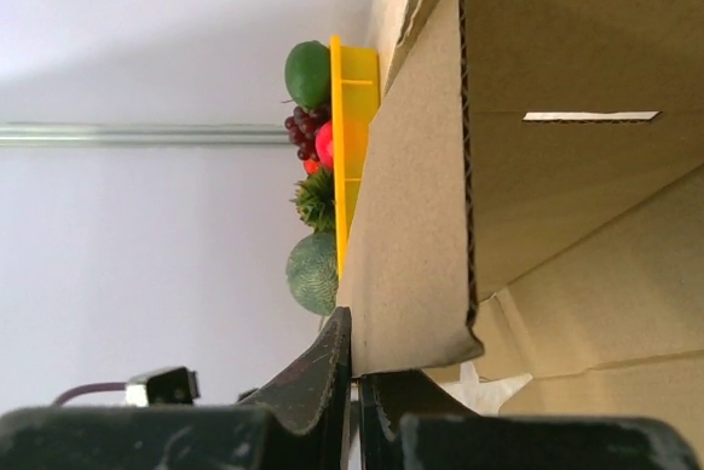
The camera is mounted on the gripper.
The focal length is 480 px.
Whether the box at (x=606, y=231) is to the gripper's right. Yes
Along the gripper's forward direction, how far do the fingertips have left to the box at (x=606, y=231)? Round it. 4cm ahead.
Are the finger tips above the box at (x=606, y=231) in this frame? No.
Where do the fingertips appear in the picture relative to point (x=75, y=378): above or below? The fingertips appear above point (x=75, y=378) in the picture.
